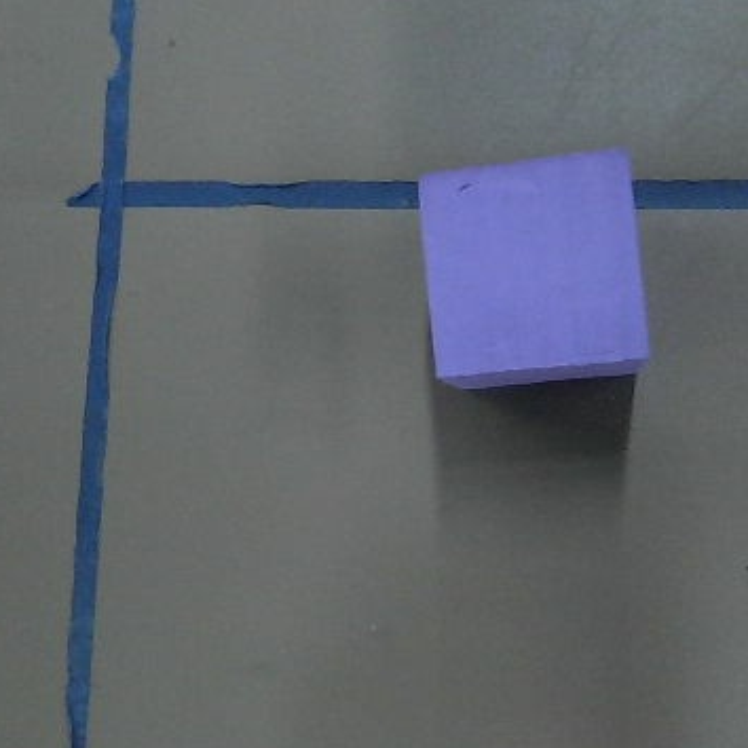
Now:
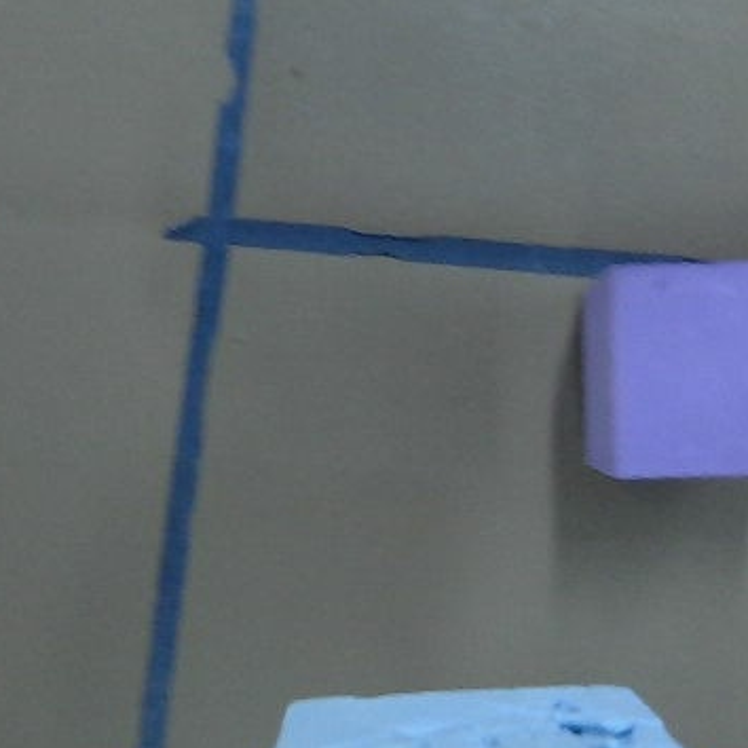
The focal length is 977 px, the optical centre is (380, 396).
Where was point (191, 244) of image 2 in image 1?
[90, 209]
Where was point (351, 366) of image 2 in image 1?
[236, 310]
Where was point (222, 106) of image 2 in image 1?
[109, 81]
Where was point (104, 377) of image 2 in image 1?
[19, 338]
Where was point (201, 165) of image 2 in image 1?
[95, 138]
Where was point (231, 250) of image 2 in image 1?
[125, 211]
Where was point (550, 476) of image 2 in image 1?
[426, 401]
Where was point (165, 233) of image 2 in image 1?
[67, 201]
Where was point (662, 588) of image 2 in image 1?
[541, 503]
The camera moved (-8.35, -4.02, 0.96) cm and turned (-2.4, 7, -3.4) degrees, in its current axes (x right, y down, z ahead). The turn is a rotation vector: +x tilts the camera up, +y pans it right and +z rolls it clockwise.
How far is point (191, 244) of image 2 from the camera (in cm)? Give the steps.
In image 1: (90, 209)
Lens distortion: small
Corrected for the turn = (90, 209) rotated by (2.4, -7, 3.4) degrees = (-35, 135)
Disparity in x = -35 - 191 = -226 px
Pixels from centre = -35 - 380 = -415 px
Depth = (focal length * move right - pixels from centre * move ahead) / disparity = (977 * (-8.35) - (-415) * 0.96) / (-226) = (-8157.95 - (-398.4)) / (-226) = -7759.55 / (-226) = 34.3 cm
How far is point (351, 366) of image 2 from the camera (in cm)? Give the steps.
In image 1: (236, 310)
Lens distortion: small
Corrected for the turn = (236, 310) rotated by (2.4, -7, 3.4) degrees = (117, 254)
Disparity in x = 117 - 351 = -234 px
Pixels from centre = 117 - 380 = -263 px
Depth = (focal length * move right - pixels from centre * move ahead) / disparity = (977 * (-8.35) - (-263) * 0.96) / (-234) = (-8157.95 - (-252.48)) / (-234) = -7905.47 / (-234) = 33.8 cm
